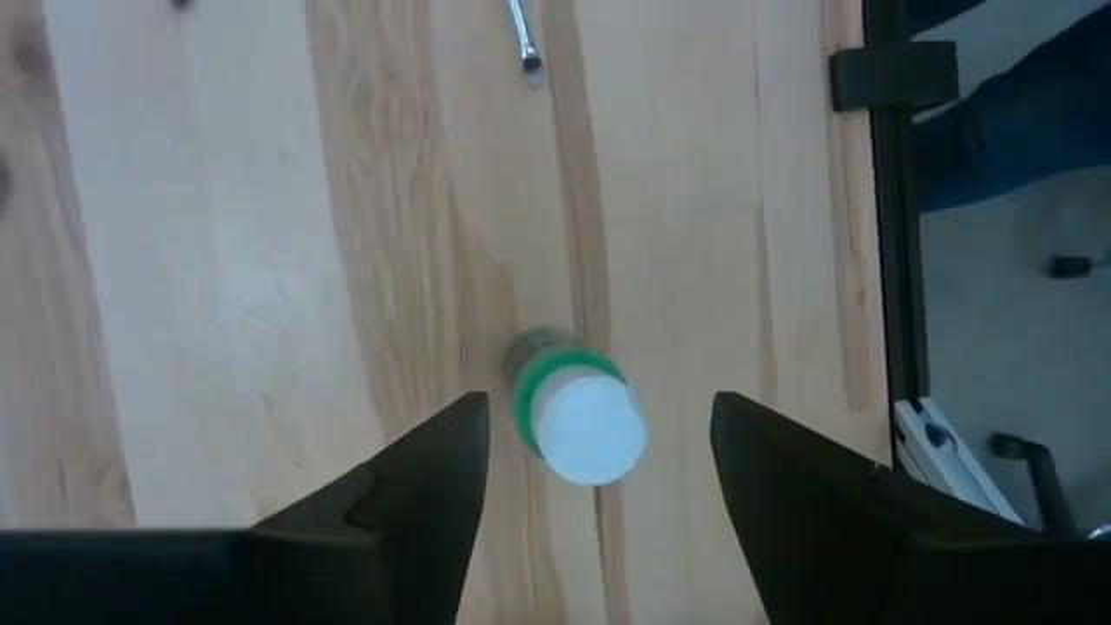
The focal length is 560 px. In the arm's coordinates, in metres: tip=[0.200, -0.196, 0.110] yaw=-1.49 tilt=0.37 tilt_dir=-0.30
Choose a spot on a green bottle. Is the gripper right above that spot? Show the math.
Green bottle: pixel (577, 414)
Going straight down, the gripper lands at: (586, 396)
Offset right in the picture ≈ -0.002 m
Offset up in the picture ≈ -0.004 m
Picture right, in the arm's axes = (cos(yaw), sin(yaw)) = (cos(-1.49), sin(-1.49)) = (0.081, -0.997)
Picture up, in the arm's axes = (-sin(yaw), cos(yaw)) = (0.997, 0.081)
Move = offset right × picture right + offset up × picture up = -0.002 × (0.081, -0.997) + (-0.004) × (0.997, 0.081) = (-0.004, 0.002) m
New position = tip + move = (0.200, -0.196) + (-0.004, 0.002) = (0.196, -0.194) m
Length of the move = √((-0.004)² + 0.002²) = 0.004 m
Lined up (within 0.02 m)? 0.004 < 0.02, so yes
